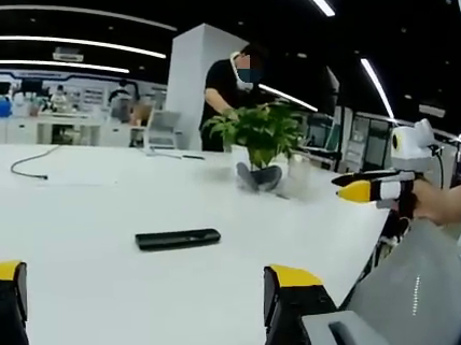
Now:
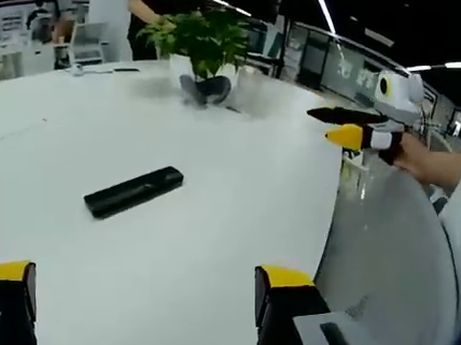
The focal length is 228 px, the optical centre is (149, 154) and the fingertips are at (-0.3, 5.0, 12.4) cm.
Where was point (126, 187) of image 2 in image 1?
[173, 235]
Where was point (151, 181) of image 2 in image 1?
[194, 235]
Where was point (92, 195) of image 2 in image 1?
[143, 234]
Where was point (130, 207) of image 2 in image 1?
[172, 250]
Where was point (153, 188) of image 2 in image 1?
[194, 240]
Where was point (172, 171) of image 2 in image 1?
[213, 232]
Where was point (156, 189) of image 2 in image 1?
[197, 241]
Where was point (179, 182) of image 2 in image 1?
[216, 240]
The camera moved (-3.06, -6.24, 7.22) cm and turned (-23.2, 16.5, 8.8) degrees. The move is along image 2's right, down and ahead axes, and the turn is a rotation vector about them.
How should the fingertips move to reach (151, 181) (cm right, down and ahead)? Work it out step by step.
Match in image 1: (194, 235)
Lens distortion: too large to triangulate
Depth ≈ 33.0 cm
Right of the camera = (x - centre x) * depth / focal length = (151 - 149) * 33.0 / 228 = 0.3 cm
Down from the camera = (y - centre y) * depth / focal length = (181 - 154) * 33.0 / 228 = 3.9 cm
From the fingertips = (right, down, depth) - fingertips = (0.3, 3.9, 33.0) - (-0.3, 5.0, 12.4) = (0.6, -1.1, 20.6) cm
Between the fingers? no
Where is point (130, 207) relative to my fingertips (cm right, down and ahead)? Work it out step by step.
Match in image 1: (172, 250)
Lens distortion: too large to triangulate
Depth ≈ 29.8 cm
Right of the camera ≈ -2.5 cm
Down from the camera ≈ 7.1 cm
From the fingertips = (right, down, depth) - fingertips = (-2.5, 7.1, 29.8) - (-0.3, 5.0, 12.4) = (-2.2, 2.1, 17.4) cm
Between the fingers? no
